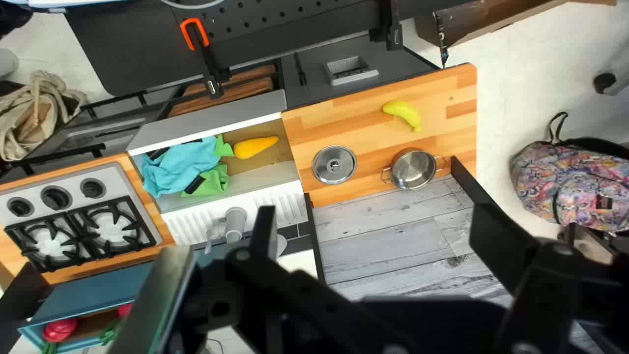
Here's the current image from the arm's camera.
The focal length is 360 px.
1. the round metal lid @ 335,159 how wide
roughly 9.9 centimetres
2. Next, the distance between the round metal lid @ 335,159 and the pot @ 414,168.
roughly 18.6 centimetres
